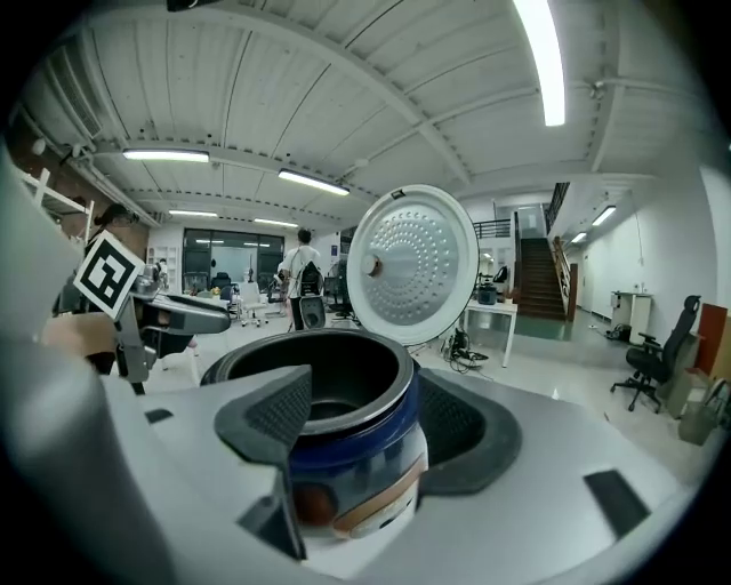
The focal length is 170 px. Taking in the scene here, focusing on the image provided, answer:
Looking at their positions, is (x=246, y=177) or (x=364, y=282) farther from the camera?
(x=246, y=177)

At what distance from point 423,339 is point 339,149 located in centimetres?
271.4

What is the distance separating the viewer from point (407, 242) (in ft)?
0.915

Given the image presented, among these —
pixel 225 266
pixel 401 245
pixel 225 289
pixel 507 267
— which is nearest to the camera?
pixel 401 245

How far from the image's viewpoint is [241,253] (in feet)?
14.396

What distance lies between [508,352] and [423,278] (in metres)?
2.391

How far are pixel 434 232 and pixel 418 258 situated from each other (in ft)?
0.154

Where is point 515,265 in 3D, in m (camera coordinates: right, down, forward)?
(3.698, -0.487, 3.417)

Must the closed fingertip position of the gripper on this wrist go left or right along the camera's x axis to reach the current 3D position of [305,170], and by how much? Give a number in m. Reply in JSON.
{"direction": "left", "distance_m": 0.976}

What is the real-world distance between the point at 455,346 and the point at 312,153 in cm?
333.3

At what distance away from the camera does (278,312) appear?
431.0cm

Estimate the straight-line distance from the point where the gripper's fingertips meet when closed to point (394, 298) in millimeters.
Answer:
197

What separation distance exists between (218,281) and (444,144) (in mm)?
5225

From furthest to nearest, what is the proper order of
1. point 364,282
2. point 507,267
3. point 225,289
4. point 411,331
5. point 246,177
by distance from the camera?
point 507,267 > point 225,289 > point 246,177 > point 364,282 > point 411,331

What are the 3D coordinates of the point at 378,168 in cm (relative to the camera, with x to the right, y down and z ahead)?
(22.7, -191.0, 249.4)

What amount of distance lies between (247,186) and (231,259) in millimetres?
2474

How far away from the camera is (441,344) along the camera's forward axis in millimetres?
2483

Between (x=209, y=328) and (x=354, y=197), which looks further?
(x=354, y=197)

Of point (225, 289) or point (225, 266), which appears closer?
point (225, 289)

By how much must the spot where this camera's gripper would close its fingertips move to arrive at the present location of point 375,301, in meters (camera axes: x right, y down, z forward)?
(0.027, -0.023, 0.223)

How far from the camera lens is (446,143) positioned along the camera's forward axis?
169.0 centimetres

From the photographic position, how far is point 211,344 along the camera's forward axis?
2045 millimetres

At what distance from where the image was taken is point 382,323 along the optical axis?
0.304 m

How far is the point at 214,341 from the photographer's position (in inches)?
85.57

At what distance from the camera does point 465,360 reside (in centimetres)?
183.2

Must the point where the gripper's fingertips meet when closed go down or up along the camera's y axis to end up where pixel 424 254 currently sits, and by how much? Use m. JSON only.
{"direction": "up", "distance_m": 0.101}

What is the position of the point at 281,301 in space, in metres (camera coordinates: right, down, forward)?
(-2.151, 0.402, 4.194)
